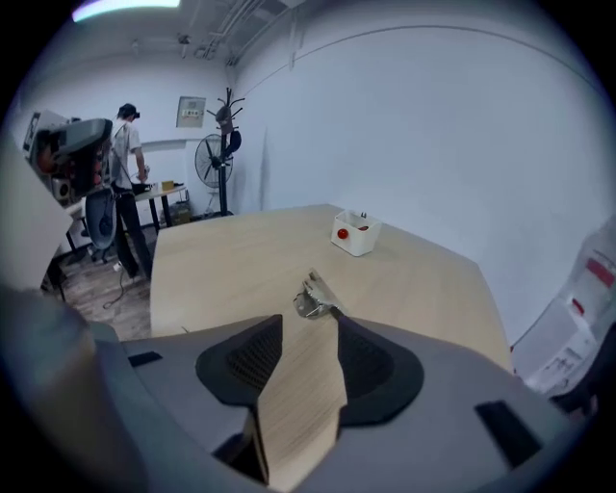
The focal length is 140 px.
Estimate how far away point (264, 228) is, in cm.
53.5
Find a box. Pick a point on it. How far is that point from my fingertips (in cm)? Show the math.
Where the fingertips would meet: pixel (300, 313), depth ≈ 10.7 cm
Box: pixel (355, 232), depth ≈ 40.0 cm
Forward = object depth − fingertip depth = 40.0 − 10.7 = 29.3 cm
Right of the fingertips ≈ 13.7 cm
Down from the fingertips ≈ -8.8 cm
Total distance = √(forward² + right² + down²) = √(29.3² + 13.7² + (-8.8)²) = 33.5 cm
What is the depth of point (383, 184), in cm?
77.9
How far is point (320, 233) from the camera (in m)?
0.552
